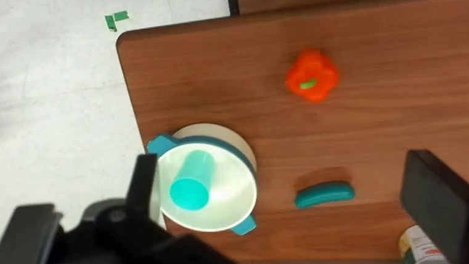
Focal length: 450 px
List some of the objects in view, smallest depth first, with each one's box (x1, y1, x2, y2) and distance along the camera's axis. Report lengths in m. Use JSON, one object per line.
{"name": "orange bell pepper", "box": [285, 50, 338, 103], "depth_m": 0.429}
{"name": "turquoise cup", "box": [169, 150, 215, 211], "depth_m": 0.509}
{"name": "white pot", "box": [148, 123, 257, 235], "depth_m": 0.533}
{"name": "teal cylindrical object", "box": [295, 182, 355, 209], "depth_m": 0.540}

